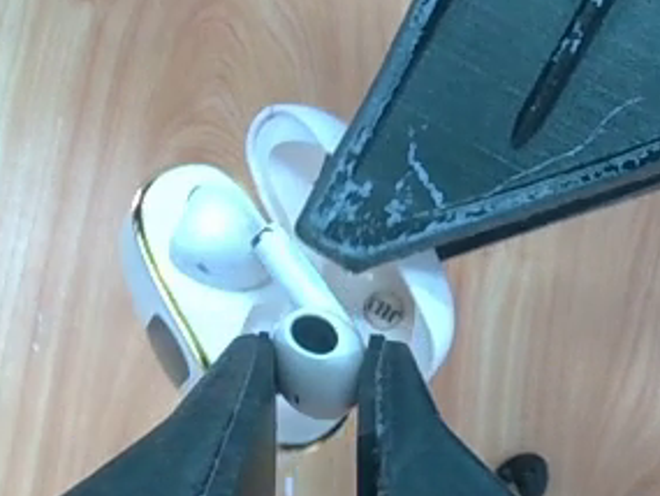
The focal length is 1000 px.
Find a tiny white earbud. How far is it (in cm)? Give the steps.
Location: (221, 225)
Edge pixels: (218, 186), (218, 286)
Size in pixels = 286 - 186 = 100 px
Real size ≈ 1.6 cm
Depth = focal length × real size / size in pixels = 1000 × 1.6 / 100 = 16.0 cm
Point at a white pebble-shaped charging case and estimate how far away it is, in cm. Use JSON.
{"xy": [399, 302], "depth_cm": 16.0}
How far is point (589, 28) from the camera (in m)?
0.145
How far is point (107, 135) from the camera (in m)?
0.359
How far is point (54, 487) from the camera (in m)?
0.332
